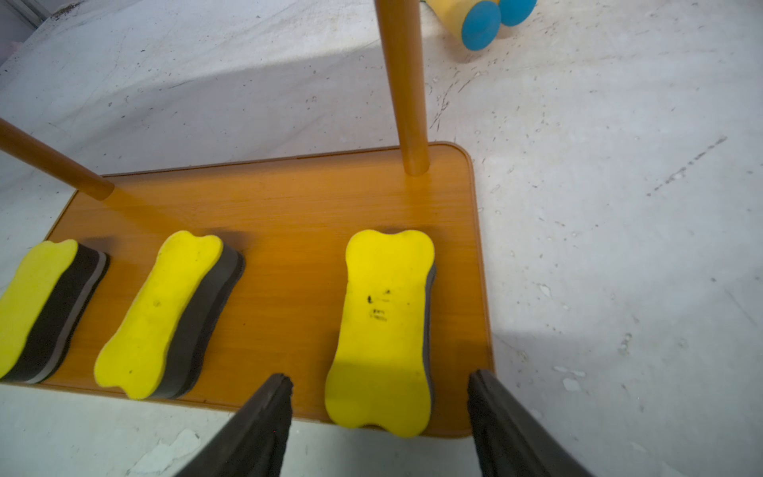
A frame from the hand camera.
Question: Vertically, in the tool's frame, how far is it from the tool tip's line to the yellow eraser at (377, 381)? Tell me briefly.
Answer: Moving 0.2cm up aligns it.

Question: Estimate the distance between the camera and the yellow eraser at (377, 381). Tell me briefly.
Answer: About 9.4cm.

